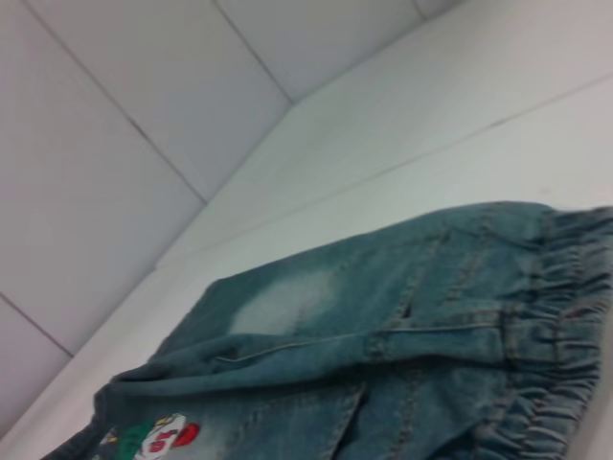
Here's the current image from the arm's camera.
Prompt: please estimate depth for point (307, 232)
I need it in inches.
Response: about 26.6 inches

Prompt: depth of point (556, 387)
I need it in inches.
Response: about 11.0 inches

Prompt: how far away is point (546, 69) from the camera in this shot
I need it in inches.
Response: about 23.2 inches

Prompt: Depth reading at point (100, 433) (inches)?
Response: about 24.1 inches

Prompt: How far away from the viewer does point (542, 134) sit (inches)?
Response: about 19.3 inches

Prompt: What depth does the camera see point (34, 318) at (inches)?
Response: about 36.7 inches

